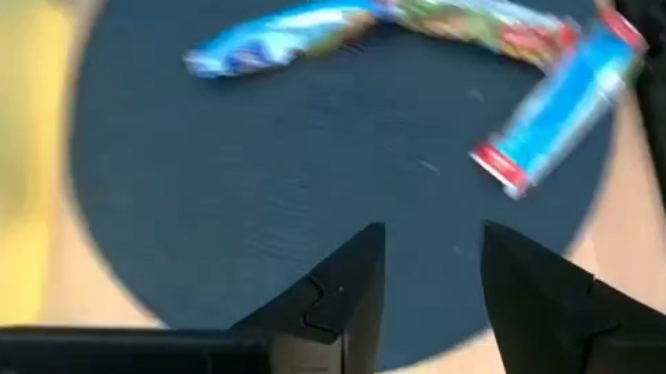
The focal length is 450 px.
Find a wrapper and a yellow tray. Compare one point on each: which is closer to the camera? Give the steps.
Wrapper: pixel (563, 106), depth ≈ 27.5 cm
Yellow tray: pixel (0, 17), depth ≈ 33.2 cm
Depths: 27.5 < 33.2
Closer: wrapper
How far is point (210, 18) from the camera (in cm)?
32.4
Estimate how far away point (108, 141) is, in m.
0.305
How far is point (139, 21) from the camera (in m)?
0.326
